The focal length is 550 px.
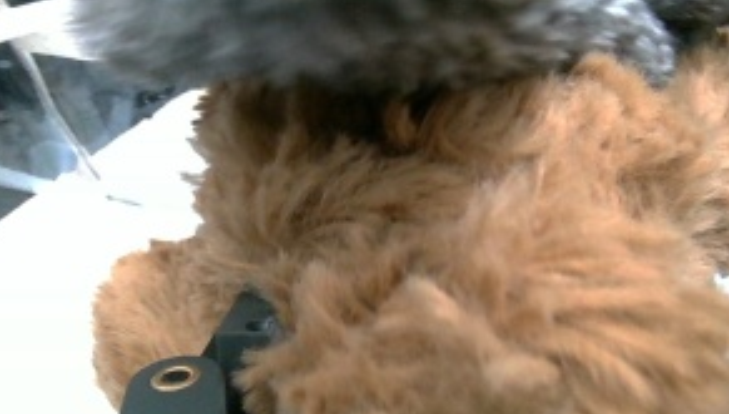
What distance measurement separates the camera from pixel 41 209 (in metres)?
0.479

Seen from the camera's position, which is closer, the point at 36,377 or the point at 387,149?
the point at 387,149

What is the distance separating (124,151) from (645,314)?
21.73 inches

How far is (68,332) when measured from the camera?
36.1 centimetres

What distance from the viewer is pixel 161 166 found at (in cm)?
51.6

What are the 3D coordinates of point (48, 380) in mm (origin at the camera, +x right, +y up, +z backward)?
(-190, -105, -331)

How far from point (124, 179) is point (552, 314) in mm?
496

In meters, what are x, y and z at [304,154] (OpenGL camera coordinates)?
(-0.010, 0.009, -0.091)

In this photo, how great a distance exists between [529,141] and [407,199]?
0.020 m

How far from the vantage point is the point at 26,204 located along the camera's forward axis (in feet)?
1.593

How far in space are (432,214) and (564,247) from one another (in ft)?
0.064

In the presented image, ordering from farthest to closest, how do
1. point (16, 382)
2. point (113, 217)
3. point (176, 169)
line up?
point (176, 169) → point (113, 217) → point (16, 382)

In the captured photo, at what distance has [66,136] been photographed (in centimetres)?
44.0

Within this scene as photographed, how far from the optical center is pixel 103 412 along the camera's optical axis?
0.308 m

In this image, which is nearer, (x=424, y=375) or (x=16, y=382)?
(x=424, y=375)

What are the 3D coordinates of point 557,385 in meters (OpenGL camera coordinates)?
(0.023, -0.021, -0.062)

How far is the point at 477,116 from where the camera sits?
0.083 meters

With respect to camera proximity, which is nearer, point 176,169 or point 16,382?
point 16,382

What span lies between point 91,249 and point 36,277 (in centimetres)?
4.1

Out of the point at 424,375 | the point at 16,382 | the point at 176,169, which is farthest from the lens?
the point at 176,169

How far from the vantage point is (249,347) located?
0.268 ft

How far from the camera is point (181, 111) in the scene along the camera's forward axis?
0.605 metres

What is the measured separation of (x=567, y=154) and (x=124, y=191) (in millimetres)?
467
